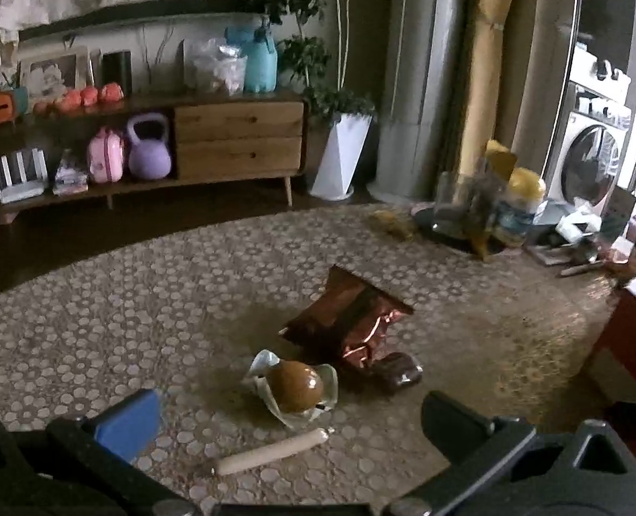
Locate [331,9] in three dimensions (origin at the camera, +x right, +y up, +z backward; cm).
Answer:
(7.2, 104.3, -145.3)

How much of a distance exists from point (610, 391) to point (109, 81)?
5.921 feet

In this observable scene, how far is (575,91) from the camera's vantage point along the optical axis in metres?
1.417

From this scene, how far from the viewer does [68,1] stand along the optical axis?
1.140 m

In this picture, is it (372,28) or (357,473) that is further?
(372,28)

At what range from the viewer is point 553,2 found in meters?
1.140

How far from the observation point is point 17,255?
1.234 m

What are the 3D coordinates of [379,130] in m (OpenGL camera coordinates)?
(0.285, 0.586, -1.769)

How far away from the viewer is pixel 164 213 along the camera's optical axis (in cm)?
153.1

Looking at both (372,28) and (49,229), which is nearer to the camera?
(49,229)

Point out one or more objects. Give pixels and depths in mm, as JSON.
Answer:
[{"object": "sausage stick", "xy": [272, 451], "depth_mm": 240}]

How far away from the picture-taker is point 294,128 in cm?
153.1

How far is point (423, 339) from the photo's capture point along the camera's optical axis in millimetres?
361

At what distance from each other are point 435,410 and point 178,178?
4.975ft

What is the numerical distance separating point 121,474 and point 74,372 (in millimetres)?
279

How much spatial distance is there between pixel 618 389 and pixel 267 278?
0.376 metres

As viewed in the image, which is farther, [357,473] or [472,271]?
[472,271]

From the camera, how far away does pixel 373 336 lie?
321 millimetres
